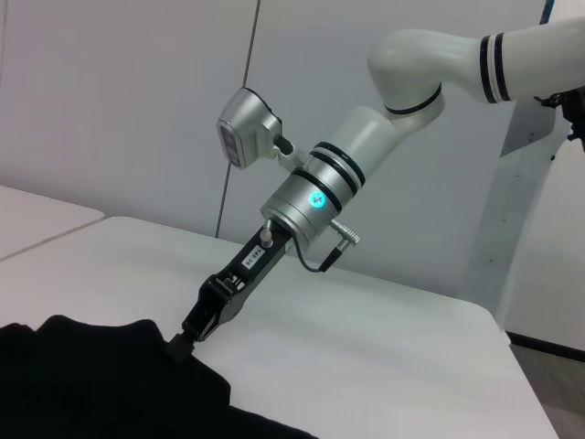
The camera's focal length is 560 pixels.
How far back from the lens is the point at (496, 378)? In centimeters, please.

Close to 57.4 cm.

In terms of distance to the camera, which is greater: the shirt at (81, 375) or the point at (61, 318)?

the point at (61, 318)

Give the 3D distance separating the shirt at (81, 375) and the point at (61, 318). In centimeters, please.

I get 9.3 cm.

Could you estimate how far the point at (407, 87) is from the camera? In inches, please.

19.7 in or so.

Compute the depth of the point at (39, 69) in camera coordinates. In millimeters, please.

It's 837 mm away.

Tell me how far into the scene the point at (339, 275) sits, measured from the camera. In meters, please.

0.799 m or so.

